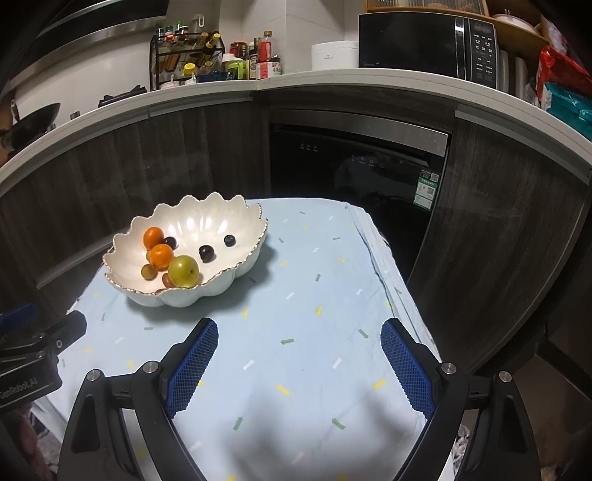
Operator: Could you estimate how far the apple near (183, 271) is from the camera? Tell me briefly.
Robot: The apple near (183, 271) is at a depth of 28.7 cm.
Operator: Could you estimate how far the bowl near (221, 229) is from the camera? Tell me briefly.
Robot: The bowl near (221, 229) is at a depth of 42.3 cm.
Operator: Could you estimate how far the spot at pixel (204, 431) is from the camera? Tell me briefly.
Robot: The spot at pixel (204, 431) is at a depth of 15.7 cm.
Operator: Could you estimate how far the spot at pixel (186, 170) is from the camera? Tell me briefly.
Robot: The spot at pixel (186, 170) is at a depth of 62.9 cm.
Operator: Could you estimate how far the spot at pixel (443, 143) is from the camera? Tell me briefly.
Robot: The spot at pixel (443, 143) is at a depth of 33.5 cm.
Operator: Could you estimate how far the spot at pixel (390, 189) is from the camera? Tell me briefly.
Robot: The spot at pixel (390, 189) is at a depth of 48.7 cm.
